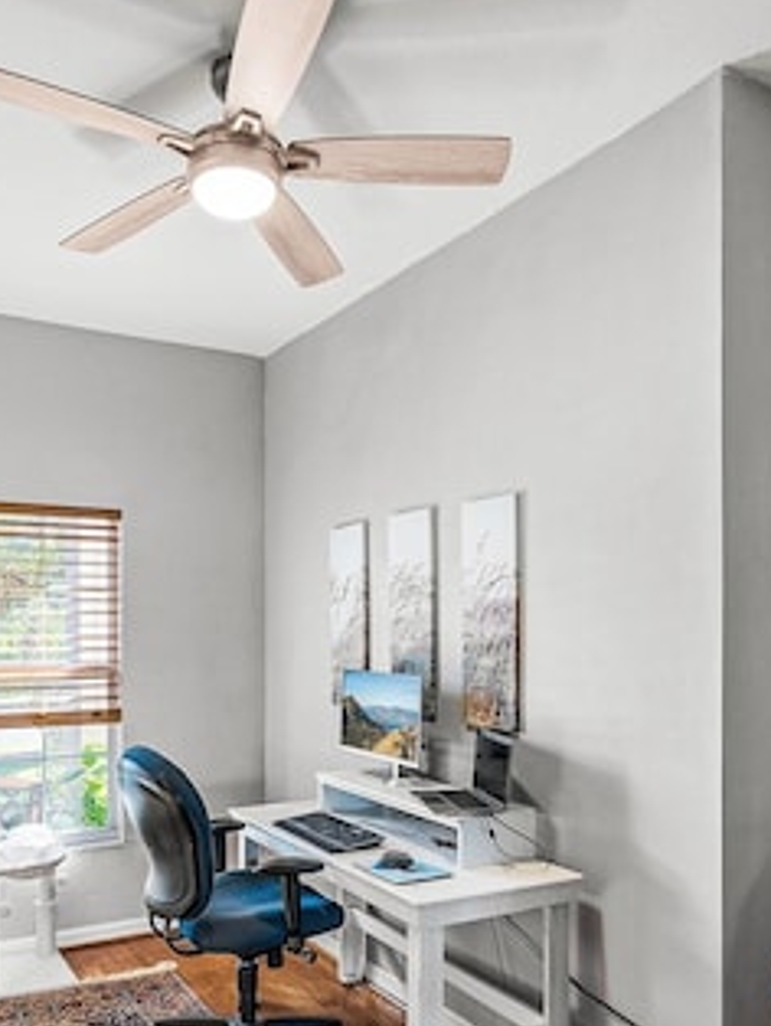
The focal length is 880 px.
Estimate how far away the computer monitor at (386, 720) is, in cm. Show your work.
Edge pixels: (394, 672), (394, 770)
Physical size ~ 34.1 cm
Size in the image = 770 - 672 = 98 px
Depth = focal length * physical size / size in the image = 880 * 34.1 / 98 = 306.2 cm
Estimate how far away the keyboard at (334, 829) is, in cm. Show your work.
Edge pixels: (274, 825), (381, 844)
Physical size ~ 37.1 cm
Size in the image = sqrt((381 - 274)**2 + (844 - 825)**2) = 109 px
Depth = focal length * physical size / size in the image = 880 * 37.1 / 109 = 299.5 cm
